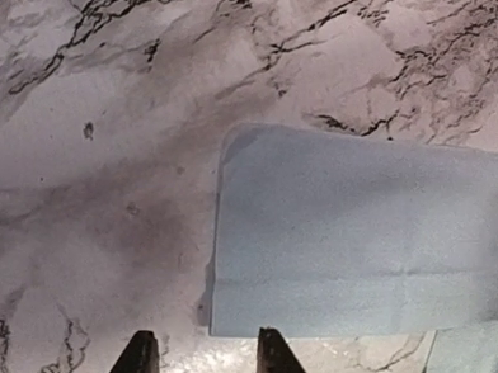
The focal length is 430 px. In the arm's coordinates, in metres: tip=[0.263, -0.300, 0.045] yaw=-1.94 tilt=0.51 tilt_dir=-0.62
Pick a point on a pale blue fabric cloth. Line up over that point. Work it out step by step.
Pale blue fabric cloth: at (349, 236)
Going straight down, the gripper lands at: (191, 298)
Offset right in the image ≈ 0.054 m
Offset up in the image ≈ 0.016 m
Image right, in the arm's axes = (cos(yaw), sin(yaw)) = (cos(-1.94), sin(-1.94)) = (-0.361, -0.933)
Image up, in the arm's axes = (-sin(yaw), cos(yaw)) = (0.933, -0.361)
Move = offset right × image right + offset up × image up = 0.054 × (-0.361, -0.933) + 0.016 × (0.933, -0.361) = (-0.005, -0.056) m
Target = tip + move = (0.263, -0.300) + (-0.005, -0.056) = (0.258, -0.356) m
Distance to move = √((-0.005)² + (-0.056)²) = 0.056 m
Lined up before the move (within 0.02 m)? 0.056 ≥ 0.02, so no
